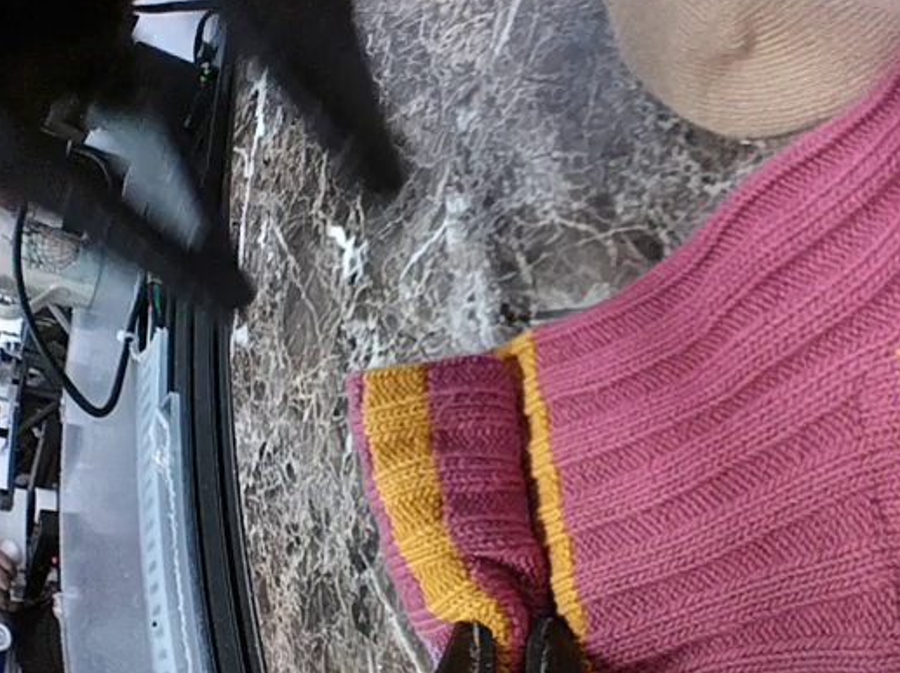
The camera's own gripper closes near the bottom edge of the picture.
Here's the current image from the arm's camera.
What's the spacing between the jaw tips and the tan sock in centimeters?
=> 11.0 cm.
